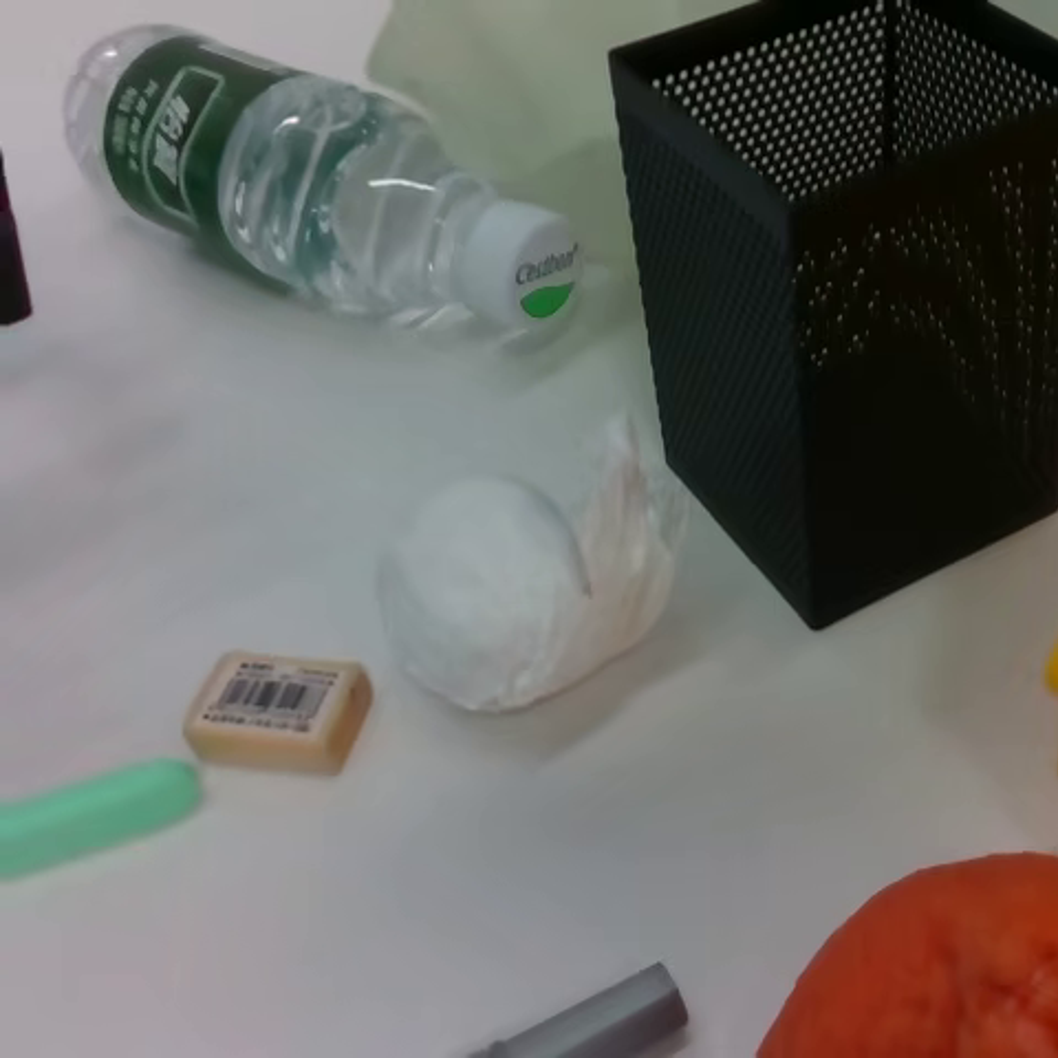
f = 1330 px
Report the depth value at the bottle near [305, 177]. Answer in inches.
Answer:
14.3 inches
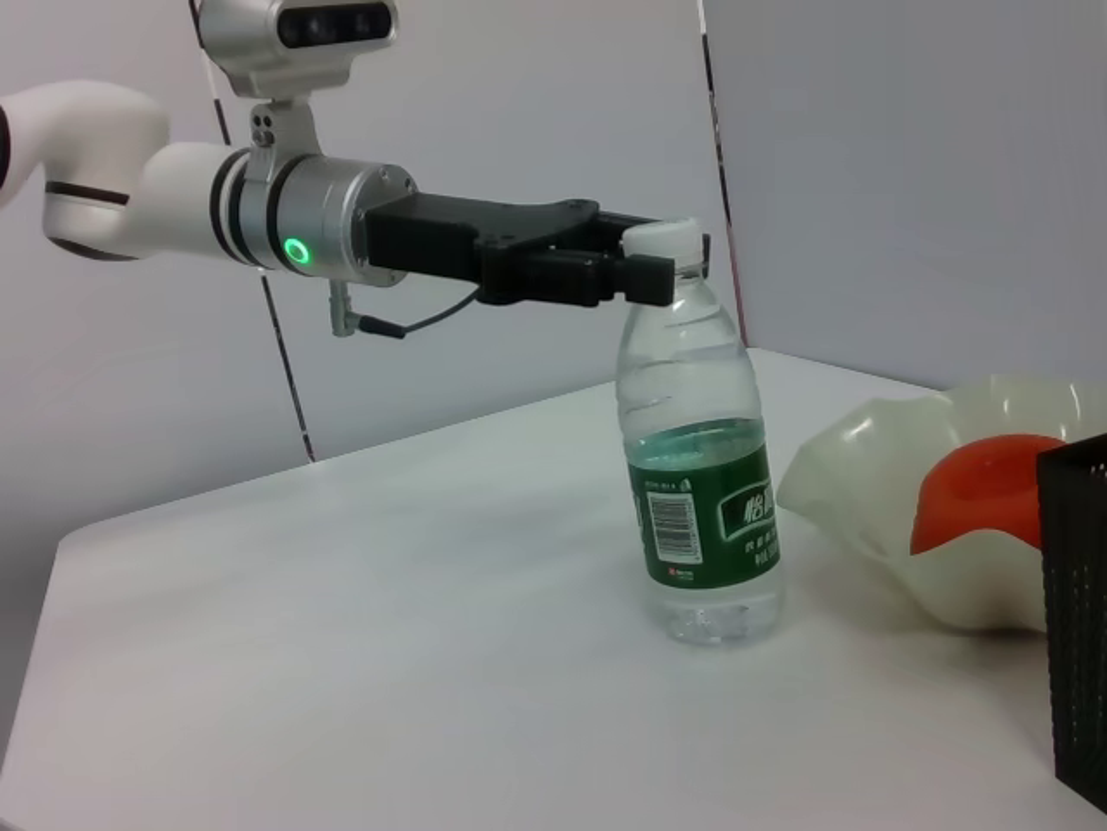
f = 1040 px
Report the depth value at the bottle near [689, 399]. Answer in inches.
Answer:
16.6 inches
